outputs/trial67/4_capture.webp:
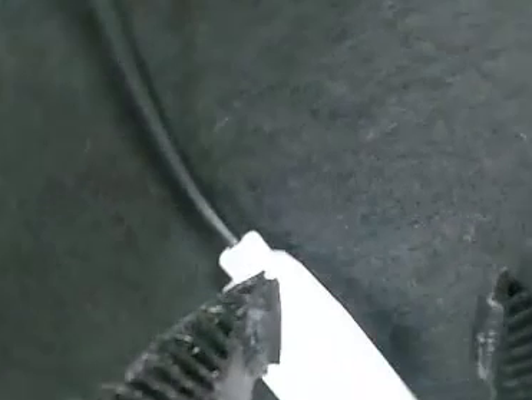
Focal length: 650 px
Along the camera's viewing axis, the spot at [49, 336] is 6 in out.
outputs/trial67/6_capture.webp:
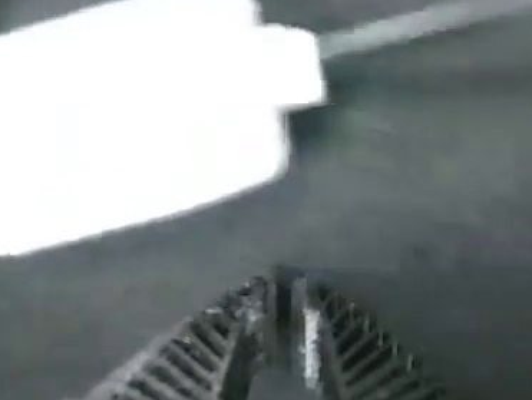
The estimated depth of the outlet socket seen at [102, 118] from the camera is 4 in.
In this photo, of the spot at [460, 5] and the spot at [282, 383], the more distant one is the spot at [282, 383].
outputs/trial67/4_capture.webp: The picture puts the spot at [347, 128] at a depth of 5 in.
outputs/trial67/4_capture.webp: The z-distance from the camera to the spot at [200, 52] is 5 in.
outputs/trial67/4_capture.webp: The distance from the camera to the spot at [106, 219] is 6 in.
